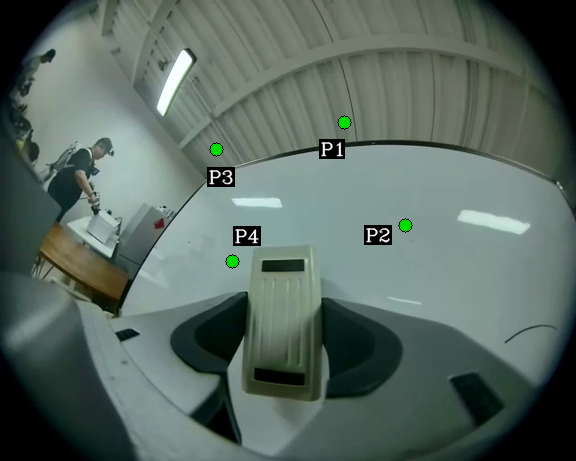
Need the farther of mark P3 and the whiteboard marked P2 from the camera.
Mark P3.
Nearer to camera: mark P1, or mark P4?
Mark P4.
